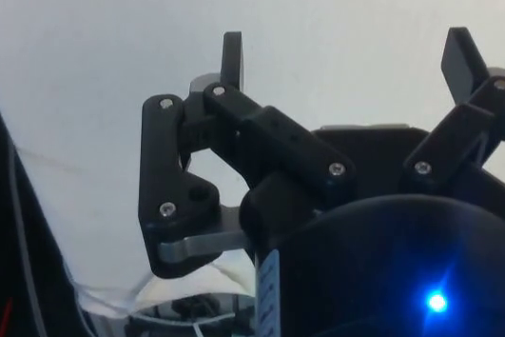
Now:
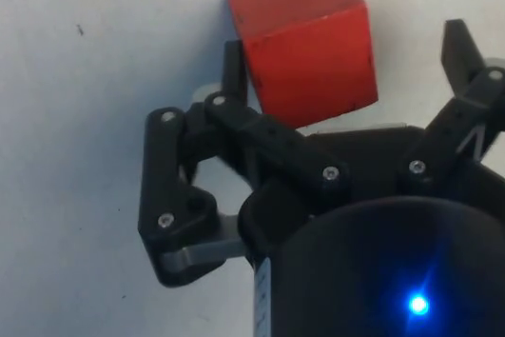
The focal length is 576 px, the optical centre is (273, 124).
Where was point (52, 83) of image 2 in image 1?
out of view
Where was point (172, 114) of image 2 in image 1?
moved
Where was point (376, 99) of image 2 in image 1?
out of view
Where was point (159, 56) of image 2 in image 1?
out of view
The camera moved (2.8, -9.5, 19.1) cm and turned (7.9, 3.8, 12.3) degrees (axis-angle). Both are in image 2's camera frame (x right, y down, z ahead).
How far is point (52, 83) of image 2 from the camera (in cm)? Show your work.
In image 1: out of view, so can't triangulate
Estimated depth ≈ 26.3 cm
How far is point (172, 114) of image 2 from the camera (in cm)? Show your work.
In image 1: it moved, so can't triangulate
Estimated depth ≈ 18.0 cm
